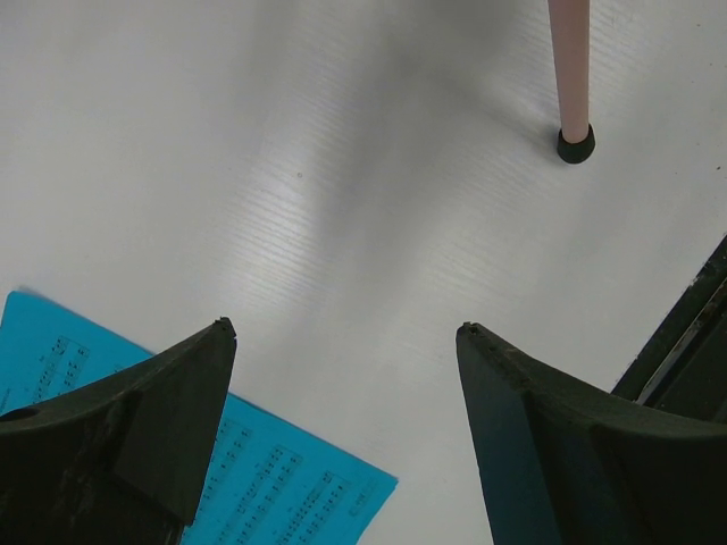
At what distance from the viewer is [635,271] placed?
29.0 centimetres

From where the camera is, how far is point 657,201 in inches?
10.89

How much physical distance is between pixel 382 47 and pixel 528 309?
0.616 ft

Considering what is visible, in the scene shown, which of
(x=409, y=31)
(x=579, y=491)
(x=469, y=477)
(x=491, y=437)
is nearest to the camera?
(x=579, y=491)

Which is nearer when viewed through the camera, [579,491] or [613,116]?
[579,491]

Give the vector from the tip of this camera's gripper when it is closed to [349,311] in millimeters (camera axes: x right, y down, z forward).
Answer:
(-5, 4, 148)

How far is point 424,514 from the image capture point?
0.346 meters

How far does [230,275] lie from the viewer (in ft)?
0.949

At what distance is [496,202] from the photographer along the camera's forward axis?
0.907 feet

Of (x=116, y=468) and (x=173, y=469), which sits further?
(x=173, y=469)

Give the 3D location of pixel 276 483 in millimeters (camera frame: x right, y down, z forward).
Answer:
(-68, 156, 335)

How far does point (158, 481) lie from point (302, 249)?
0.200 m

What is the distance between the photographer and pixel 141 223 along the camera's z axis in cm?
28.0

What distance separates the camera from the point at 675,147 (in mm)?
267

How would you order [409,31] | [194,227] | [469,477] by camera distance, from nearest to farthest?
[409,31]
[194,227]
[469,477]

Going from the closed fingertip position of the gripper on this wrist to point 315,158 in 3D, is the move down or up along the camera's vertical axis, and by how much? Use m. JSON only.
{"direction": "up", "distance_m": 0.091}

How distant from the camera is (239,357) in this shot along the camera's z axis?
1.005 feet

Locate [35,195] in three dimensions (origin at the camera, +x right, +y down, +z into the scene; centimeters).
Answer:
(-20.6, -5.1, 27.4)

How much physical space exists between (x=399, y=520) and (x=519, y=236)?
238 millimetres

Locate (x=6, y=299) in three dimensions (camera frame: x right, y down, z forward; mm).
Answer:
(-240, 14, 293)

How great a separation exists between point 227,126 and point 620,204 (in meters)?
0.247

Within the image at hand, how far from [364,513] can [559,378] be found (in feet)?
0.981

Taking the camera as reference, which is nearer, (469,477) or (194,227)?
(194,227)

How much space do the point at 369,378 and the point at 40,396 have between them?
0.235 m

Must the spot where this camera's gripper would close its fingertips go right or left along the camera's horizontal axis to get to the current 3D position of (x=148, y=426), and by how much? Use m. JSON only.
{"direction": "left", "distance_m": 0.038}

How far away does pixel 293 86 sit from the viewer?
0.257m

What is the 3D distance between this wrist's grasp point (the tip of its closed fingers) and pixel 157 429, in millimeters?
68
